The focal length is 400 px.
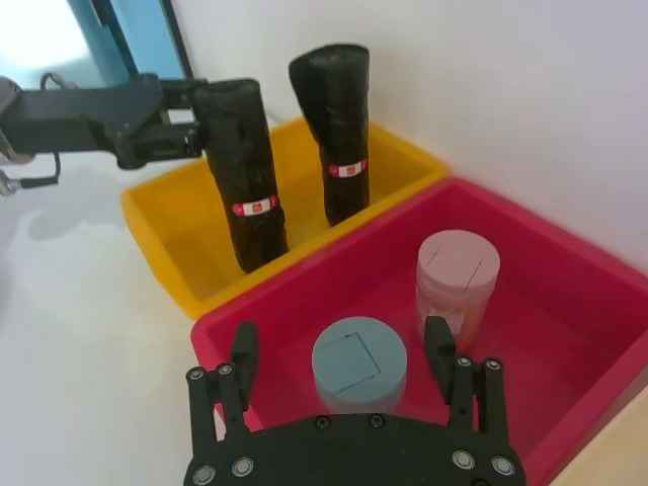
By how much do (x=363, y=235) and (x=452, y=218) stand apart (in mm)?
92

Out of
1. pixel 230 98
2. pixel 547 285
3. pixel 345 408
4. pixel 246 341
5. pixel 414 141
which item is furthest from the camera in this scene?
pixel 414 141

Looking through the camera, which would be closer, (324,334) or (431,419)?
(324,334)

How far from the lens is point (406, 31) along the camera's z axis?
0.319m

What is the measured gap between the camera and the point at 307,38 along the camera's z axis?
0.431 metres

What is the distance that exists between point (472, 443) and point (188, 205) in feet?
1.128

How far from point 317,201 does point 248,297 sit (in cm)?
18.8

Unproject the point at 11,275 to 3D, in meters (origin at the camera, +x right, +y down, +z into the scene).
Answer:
(-0.315, 0.033, 0.394)

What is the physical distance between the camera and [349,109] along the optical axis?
29.9cm

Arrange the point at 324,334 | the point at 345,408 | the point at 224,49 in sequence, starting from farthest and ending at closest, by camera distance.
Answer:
the point at 224,49 > the point at 324,334 > the point at 345,408

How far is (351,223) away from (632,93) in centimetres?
18.1

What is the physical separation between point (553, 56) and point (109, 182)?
1.561ft

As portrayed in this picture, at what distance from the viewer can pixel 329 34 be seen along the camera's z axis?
398mm

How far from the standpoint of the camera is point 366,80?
29.5 cm

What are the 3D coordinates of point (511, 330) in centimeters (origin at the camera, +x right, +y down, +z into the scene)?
(13.7, 6.4, 29.1)

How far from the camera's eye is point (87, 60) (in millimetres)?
1479

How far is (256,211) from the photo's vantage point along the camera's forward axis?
0.301 meters

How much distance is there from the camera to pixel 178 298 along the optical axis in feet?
0.862

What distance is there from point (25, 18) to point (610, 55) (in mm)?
1721

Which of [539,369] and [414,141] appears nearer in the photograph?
[539,369]

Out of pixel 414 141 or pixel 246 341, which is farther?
pixel 414 141

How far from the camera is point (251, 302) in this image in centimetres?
25.5

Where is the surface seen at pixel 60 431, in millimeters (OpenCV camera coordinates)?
(-190, 135, 281)
